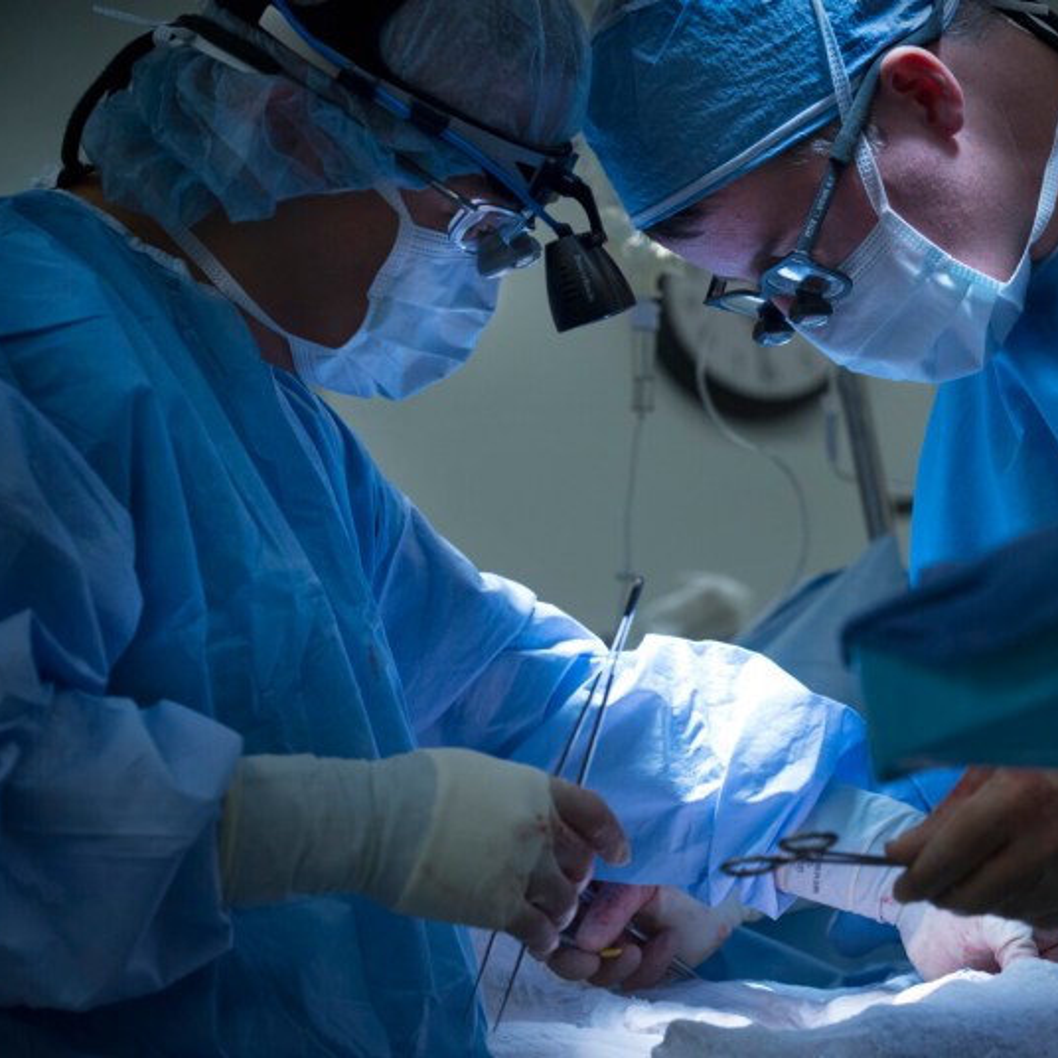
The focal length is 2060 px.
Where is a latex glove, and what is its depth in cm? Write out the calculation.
Location: (417, 837)
Edge pixels: (224, 822), (626, 857)
Size in pixels = √((626 - 224)² + (857 - 822)²) = 404 px
True size ≈ 18.2 cm
Distance from the camera = focal length × true size / size in pixels = 2060 × 18.2 / 404 = 92.8 cm
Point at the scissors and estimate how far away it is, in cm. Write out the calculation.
Location: (802, 855)
Edge pixels: (721, 865), (903, 863)
Size in pixels = √((903 - 721)² + (865 - 863)²) = 182 px
True size ≈ 8.3 cm
Distance from the camera = focal length × true size / size in pixels = 2060 × 8.3 / 182 = 93.9 cm
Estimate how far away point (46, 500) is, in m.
0.90
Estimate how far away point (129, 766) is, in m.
0.87
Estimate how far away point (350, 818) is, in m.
0.92
